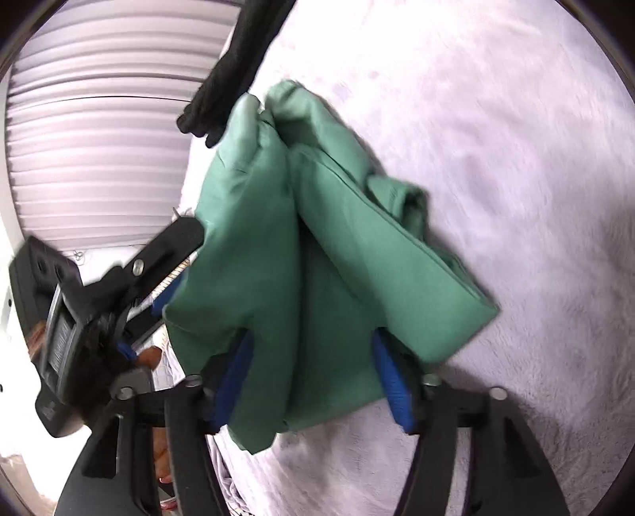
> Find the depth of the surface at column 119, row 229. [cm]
165 cm
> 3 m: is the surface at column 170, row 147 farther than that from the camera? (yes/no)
no
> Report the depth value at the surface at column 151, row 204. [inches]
64 in
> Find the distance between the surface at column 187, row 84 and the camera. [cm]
104 cm
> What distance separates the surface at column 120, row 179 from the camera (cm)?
131 cm
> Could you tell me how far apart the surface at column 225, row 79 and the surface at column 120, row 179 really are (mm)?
1685 mm
